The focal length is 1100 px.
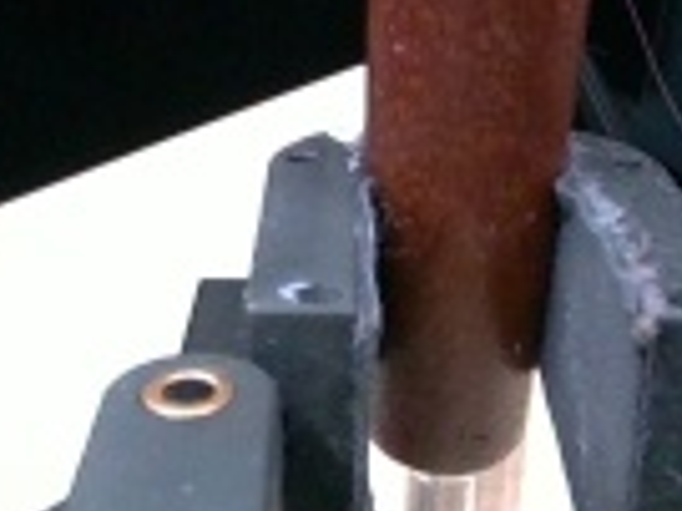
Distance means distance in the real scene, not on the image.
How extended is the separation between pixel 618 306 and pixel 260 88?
1.345m

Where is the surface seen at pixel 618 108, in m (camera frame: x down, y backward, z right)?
(-0.233, -1.716, 0.439)

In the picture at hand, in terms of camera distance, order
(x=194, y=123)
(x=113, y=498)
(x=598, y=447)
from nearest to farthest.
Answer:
(x=113, y=498), (x=598, y=447), (x=194, y=123)

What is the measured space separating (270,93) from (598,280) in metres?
1.351

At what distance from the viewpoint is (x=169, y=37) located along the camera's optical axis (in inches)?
49.85

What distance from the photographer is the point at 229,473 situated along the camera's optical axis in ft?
0.211

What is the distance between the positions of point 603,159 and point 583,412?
0.074 feet

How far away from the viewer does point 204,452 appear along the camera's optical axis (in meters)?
0.066

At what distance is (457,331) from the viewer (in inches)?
3.84

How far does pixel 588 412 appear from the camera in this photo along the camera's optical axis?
0.286ft

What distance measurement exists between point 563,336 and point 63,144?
1.211 meters

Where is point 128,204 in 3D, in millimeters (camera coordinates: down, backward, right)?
(-29, -621, -120)

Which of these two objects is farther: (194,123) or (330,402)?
(194,123)

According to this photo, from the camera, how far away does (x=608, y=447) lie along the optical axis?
83 mm

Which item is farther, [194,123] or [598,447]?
[194,123]

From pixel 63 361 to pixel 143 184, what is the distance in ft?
0.464

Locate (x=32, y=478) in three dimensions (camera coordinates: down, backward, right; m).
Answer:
(0.093, -0.476, -0.130)

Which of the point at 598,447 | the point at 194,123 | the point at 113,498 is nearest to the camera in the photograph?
the point at 113,498

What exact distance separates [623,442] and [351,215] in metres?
0.027

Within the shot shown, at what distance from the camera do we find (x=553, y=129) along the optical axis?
0.293ft

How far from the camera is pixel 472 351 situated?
3.88 inches

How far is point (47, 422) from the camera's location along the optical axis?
49.9 cm
